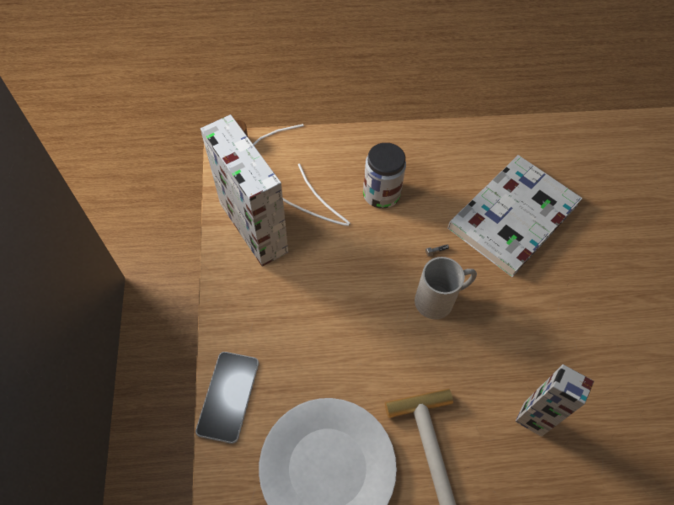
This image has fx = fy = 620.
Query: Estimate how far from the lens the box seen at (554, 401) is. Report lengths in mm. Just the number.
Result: 890
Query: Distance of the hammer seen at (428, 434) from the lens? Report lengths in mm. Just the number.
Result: 991
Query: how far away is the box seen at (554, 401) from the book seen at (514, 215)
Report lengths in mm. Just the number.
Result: 425
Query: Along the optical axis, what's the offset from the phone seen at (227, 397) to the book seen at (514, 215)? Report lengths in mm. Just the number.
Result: 170
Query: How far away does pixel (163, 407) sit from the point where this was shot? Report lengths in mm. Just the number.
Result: 1704
